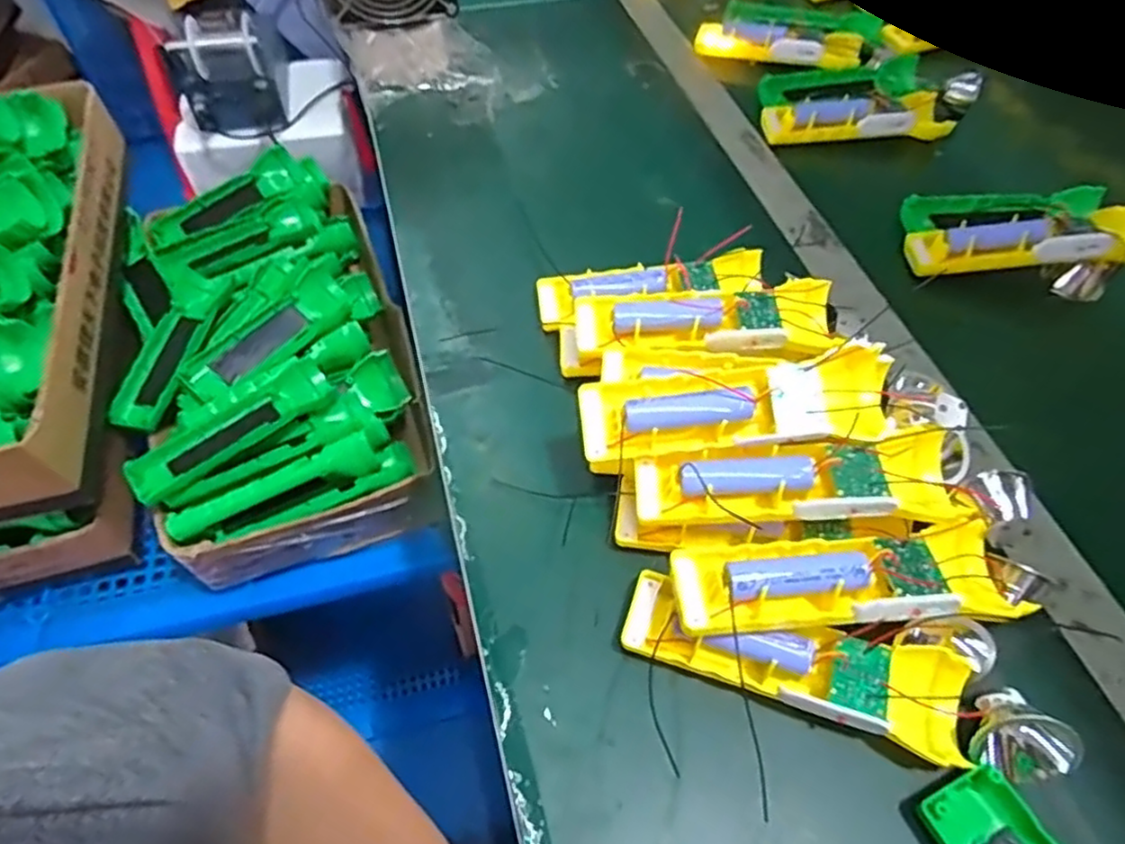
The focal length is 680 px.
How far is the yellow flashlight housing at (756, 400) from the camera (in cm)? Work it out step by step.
Opposite edges: (579, 428), (885, 388)
Real span ≈ 16.7 cm
Span in pixels = sqrt((885 - 579)^2 + (428 - 388)^2) = 309 px
Distance from the camera = focal length * real span / span in pixels = 680 * 16.7 / 309 = 36.8 cm
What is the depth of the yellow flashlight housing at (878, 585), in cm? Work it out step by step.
Opposite edges: (681, 622), (1041, 604)
Real span ≈ 17.8 cm
Span in pixels = sqrt((1041 - 681)^2 + (622 - 604)^2) = 360 px
Distance from the camera = focal length * real span / span in pixels = 680 * 17.8 / 360 = 33.6 cm
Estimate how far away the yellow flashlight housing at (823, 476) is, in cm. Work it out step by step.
Opposite edges: (635, 509), (962, 476)
Real span ≈ 17.2 cm
Span in pixels = sqrt((962 - 635)^2 + (509 - 476)^2) = 329 px
Distance from the camera = focal length * real span / span in pixels = 680 * 17.2 / 329 = 35.6 cm
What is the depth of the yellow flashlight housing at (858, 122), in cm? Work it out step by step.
Opposite edges: (761, 128), (956, 122)
Real span ≈ 18.1 cm
Span in pixels = sqrt((956 - 761)^2 + (128 - 122)^2) = 195 px
Distance from the camera = focal length * real span / span in pixels = 680 * 18.1 / 195 = 63.1 cm
